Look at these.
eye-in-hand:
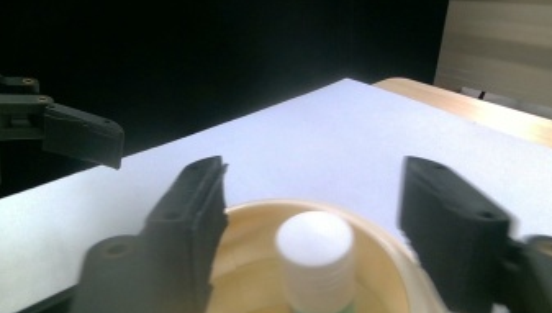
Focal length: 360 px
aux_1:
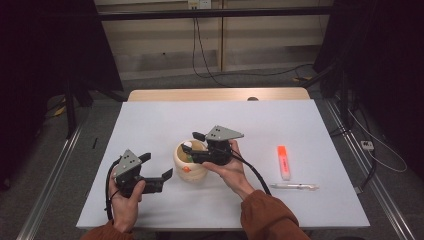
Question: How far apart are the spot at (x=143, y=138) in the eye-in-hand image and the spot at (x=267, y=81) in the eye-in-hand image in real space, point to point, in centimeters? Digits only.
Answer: 42.7

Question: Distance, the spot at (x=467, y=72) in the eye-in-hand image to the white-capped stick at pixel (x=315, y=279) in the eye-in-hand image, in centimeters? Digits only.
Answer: 162.6

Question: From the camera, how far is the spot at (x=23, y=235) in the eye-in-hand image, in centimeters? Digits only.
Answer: 28.8

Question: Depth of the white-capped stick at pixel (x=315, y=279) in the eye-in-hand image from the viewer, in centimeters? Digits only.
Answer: 10.3

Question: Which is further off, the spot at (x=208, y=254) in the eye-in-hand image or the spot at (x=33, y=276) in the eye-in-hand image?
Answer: spot at (x=33, y=276) in the eye-in-hand image

